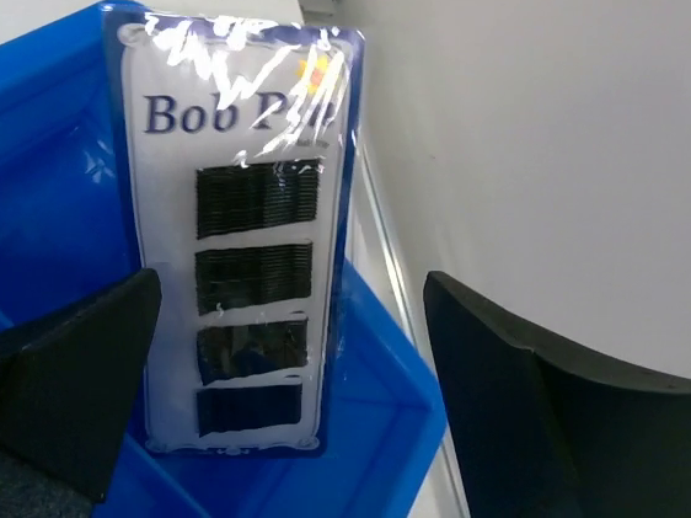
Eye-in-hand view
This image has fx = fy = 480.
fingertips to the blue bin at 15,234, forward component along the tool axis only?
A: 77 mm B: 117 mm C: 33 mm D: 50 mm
C: 33 mm
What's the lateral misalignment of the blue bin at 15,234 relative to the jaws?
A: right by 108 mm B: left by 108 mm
B: left by 108 mm
